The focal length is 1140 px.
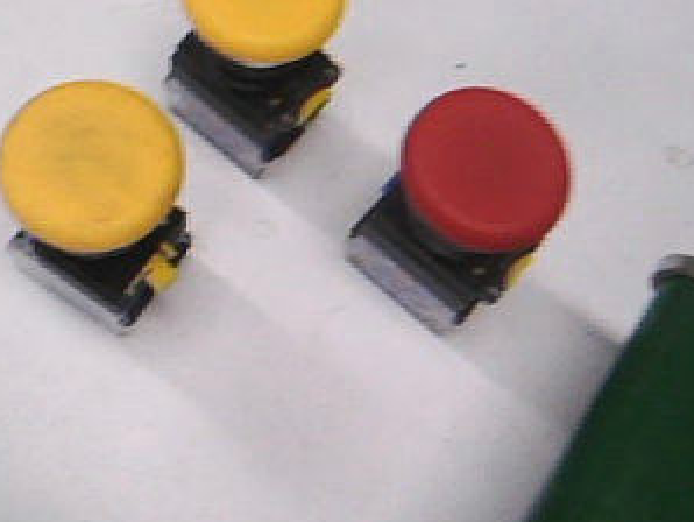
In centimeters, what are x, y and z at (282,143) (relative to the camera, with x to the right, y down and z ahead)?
(-1.7, -3.1, 30.2)

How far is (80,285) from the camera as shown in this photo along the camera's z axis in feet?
0.883

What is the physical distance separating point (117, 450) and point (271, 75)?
10.0cm

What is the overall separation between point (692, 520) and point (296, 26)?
13.1 cm

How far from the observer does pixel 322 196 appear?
0.318m

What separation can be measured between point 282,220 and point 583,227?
86 mm

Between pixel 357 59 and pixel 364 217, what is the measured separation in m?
0.063

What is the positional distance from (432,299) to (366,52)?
0.084 metres

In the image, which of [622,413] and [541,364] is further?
[541,364]

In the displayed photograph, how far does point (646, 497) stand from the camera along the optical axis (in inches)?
9.19

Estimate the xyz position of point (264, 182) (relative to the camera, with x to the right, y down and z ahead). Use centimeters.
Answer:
(-2.3, -2.2, 31.6)

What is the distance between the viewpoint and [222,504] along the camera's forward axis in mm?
289

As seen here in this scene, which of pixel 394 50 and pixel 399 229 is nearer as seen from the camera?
pixel 399 229

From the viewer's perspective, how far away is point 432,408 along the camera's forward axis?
0.303 metres

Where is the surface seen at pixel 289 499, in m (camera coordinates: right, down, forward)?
(-0.014, 0.058, 0.291)

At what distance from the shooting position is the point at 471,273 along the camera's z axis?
0.906 ft

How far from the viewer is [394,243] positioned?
0.280m

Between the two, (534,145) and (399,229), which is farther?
(399,229)

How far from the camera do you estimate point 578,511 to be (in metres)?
0.233

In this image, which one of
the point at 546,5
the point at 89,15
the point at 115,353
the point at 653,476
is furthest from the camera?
the point at 546,5

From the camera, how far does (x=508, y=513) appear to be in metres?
0.298

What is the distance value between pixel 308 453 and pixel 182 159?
3.64 inches

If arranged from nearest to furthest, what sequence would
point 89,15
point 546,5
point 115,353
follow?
point 115,353 < point 89,15 < point 546,5
